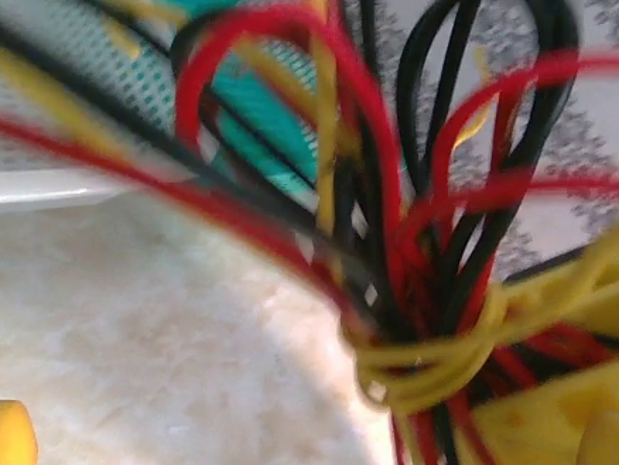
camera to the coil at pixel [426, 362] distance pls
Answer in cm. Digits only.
11.4
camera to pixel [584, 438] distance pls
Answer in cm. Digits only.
9.5
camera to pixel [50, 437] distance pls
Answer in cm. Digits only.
33.2
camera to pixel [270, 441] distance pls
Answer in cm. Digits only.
43.6
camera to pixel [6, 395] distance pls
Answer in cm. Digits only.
32.7
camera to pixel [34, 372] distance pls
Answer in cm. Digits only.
34.4
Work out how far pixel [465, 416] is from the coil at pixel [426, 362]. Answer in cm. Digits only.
1.4
